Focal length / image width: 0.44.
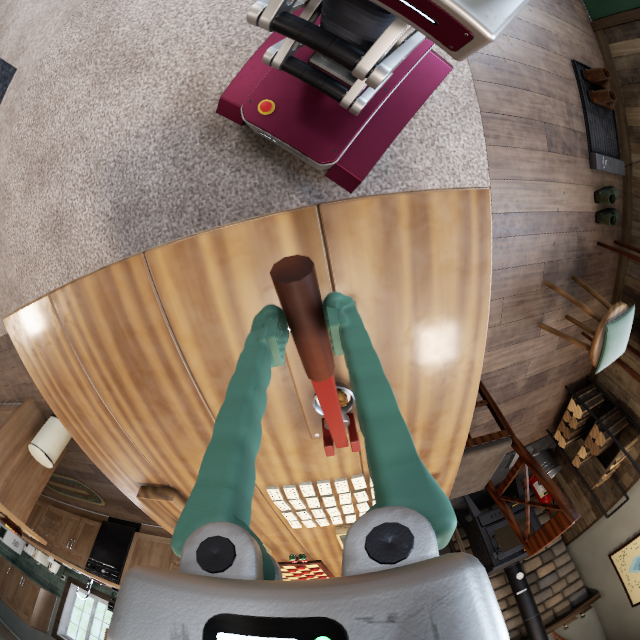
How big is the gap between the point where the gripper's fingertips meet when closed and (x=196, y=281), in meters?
0.212

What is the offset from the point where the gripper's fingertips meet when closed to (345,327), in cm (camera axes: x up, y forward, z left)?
(-0.4, -3.8, -2.1)

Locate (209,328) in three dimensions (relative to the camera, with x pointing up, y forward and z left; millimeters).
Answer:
(-11, 351, 145)

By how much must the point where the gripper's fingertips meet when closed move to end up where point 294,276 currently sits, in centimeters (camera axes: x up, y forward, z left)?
(2.1, -3.3, 0.4)

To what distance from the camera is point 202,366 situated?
37.6 centimetres

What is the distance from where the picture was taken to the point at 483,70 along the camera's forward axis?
718mm

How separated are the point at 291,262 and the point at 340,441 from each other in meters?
0.276

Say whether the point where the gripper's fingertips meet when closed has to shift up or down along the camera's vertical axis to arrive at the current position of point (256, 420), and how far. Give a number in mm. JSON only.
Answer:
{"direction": "down", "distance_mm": 36}

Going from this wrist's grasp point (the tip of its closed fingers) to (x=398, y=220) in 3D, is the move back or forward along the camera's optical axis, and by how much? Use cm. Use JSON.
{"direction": "forward", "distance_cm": 13.1}

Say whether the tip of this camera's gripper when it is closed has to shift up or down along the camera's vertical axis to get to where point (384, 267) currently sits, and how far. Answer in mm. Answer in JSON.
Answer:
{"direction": "up", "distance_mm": 62}

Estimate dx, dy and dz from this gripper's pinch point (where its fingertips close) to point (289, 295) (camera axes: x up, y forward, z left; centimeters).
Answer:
(1.2, -2.9, 0.7)

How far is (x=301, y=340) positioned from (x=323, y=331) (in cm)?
1.5

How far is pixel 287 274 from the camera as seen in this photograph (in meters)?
0.142

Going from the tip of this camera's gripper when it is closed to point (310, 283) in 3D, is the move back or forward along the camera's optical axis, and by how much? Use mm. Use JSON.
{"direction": "back", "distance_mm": 29}

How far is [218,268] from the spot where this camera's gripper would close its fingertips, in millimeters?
193

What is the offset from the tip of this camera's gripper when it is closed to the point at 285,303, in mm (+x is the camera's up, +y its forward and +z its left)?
(8, -22, 10)

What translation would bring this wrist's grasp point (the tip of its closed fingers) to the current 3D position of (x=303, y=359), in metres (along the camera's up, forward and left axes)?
(-0.028, 0.020, 0.003)

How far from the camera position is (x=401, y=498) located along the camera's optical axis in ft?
0.166

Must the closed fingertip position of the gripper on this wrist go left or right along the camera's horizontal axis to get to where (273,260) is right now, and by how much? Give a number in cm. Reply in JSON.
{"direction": "left", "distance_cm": 4.5}
